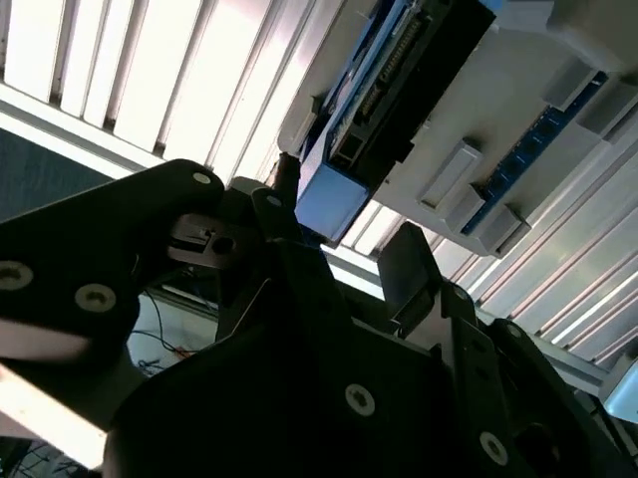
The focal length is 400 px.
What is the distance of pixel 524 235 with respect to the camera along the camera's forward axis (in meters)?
0.335

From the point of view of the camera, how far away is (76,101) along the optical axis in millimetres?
288

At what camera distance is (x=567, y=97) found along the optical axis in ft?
0.812

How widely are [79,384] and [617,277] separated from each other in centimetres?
42.8

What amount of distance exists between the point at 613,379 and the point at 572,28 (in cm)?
40.0

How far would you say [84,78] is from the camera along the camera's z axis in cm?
27.9

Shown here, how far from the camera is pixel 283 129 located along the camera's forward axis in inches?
11.32

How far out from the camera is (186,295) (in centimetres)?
117.4

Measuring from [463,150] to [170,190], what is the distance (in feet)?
0.783

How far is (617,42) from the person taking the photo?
0.130 meters

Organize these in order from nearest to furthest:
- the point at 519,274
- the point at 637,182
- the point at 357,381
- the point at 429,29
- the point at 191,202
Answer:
the point at 357,381 < the point at 191,202 < the point at 429,29 < the point at 637,182 < the point at 519,274

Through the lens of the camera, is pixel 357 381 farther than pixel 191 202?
No

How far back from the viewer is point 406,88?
131mm

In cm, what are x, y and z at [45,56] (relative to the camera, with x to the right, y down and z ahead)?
(-19.0, -12.6, 27.2)

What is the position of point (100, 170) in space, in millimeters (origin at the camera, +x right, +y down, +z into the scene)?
(-175, -53, 315)

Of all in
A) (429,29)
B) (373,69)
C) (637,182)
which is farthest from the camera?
(637,182)

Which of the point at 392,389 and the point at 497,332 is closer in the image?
the point at 392,389

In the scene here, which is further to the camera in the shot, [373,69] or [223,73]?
[223,73]

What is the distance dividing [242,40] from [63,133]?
0.161 meters

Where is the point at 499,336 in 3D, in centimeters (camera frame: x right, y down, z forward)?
(5.1, 2.8, 11.0)

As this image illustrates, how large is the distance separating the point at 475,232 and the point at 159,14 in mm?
282

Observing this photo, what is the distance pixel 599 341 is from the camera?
39.8 cm
